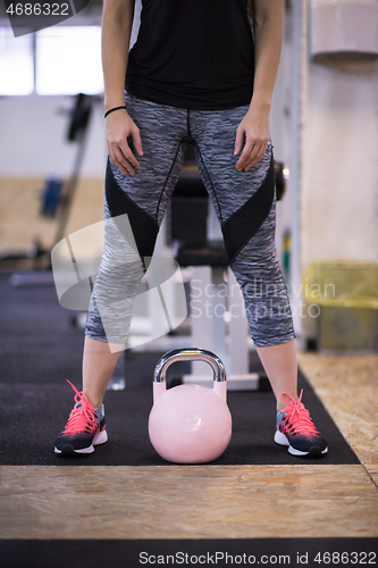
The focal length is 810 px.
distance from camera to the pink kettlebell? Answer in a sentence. The pink kettlebell lies at roughly 6.6 feet from the camera.
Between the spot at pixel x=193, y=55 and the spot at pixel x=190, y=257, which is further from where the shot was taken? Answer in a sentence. Of the spot at pixel x=190, y=257 and the spot at pixel x=193, y=55, the more remote from the camera is the spot at pixel x=190, y=257.
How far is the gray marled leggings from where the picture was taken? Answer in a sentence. As far as I can tell, the gray marled leggings are 6.9 feet from the camera.
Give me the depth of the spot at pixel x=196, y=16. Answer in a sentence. The distance from the camera to the spot at pixel x=196, y=16 is 6.6 feet.
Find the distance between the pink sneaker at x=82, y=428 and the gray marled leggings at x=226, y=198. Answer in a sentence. As the crow flies, the pink sneaker at x=82, y=428 to the gray marled leggings at x=226, y=198 is 2.3 feet.
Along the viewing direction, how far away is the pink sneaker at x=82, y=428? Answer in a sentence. In this image, the depth of the pink sneaker at x=82, y=428 is roughly 7.0 feet.
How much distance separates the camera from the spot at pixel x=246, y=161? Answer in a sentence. Relative to the camera, the spot at pixel x=246, y=161 sits at a depth of 6.7 feet.
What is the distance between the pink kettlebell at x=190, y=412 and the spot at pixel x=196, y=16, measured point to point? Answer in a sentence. The distance from the pink kettlebell at x=190, y=412 to the spot at pixel x=196, y=16 is 3.2 feet.
